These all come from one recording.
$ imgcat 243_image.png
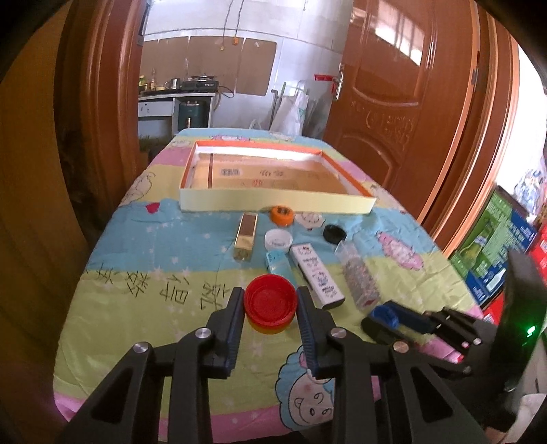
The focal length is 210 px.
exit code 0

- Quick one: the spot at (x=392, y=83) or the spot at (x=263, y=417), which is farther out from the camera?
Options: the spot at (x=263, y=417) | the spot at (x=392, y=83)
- the spot at (x=392, y=83)
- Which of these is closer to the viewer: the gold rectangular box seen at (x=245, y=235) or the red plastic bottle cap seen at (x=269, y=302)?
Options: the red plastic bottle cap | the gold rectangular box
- the red plastic bottle cap
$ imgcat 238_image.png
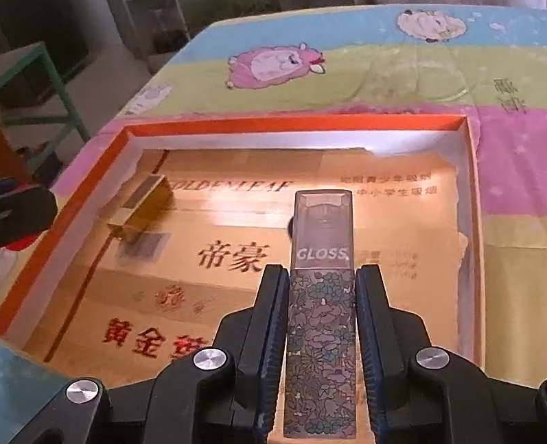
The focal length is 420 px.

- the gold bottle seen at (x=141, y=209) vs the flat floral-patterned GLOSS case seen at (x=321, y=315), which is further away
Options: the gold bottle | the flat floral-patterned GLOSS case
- the gold bottle
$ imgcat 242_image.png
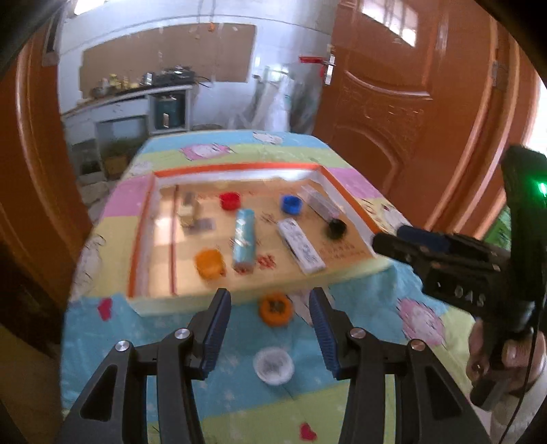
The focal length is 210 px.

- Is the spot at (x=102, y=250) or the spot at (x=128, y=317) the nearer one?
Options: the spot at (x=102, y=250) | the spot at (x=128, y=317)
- the spot at (x=128, y=317)
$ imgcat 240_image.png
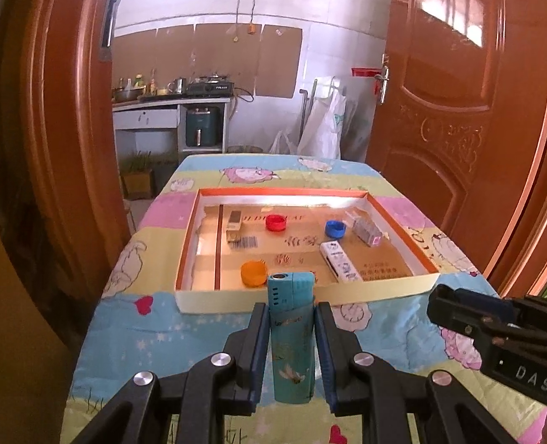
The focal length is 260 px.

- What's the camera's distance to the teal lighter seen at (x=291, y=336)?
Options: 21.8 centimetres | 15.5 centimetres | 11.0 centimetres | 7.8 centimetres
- 11.0 centimetres
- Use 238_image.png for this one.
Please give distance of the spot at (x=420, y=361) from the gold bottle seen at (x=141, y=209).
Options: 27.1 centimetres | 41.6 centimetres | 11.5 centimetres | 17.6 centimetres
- 27.1 centimetres
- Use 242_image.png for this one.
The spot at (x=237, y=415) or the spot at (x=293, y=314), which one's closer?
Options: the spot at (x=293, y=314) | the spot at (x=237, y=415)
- the spot at (x=237, y=415)
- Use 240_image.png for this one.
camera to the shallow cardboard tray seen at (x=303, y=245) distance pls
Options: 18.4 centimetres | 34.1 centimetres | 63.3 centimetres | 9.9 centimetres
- 34.1 centimetres
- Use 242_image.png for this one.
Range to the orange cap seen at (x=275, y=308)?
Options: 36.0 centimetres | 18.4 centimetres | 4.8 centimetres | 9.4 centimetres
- 18.4 centimetres
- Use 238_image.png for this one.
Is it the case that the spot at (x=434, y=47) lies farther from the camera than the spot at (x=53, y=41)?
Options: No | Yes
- No
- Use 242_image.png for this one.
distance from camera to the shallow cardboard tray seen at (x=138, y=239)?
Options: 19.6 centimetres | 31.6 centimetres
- 19.6 centimetres
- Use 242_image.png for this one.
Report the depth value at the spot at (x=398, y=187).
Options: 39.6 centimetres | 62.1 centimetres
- 62.1 centimetres
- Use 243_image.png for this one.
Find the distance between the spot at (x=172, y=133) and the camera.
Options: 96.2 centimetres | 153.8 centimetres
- 153.8 centimetres
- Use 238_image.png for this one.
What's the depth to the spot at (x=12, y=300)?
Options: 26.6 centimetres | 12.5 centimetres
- 26.6 centimetres
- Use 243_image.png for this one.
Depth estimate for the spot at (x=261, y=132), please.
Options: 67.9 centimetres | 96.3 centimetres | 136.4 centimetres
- 67.9 centimetres
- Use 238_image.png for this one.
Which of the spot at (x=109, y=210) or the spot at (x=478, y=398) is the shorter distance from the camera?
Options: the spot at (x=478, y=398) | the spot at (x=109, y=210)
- the spot at (x=478, y=398)
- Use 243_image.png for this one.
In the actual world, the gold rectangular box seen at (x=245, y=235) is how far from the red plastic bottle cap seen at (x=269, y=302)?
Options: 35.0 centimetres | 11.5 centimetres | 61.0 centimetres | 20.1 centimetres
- 11.5 centimetres
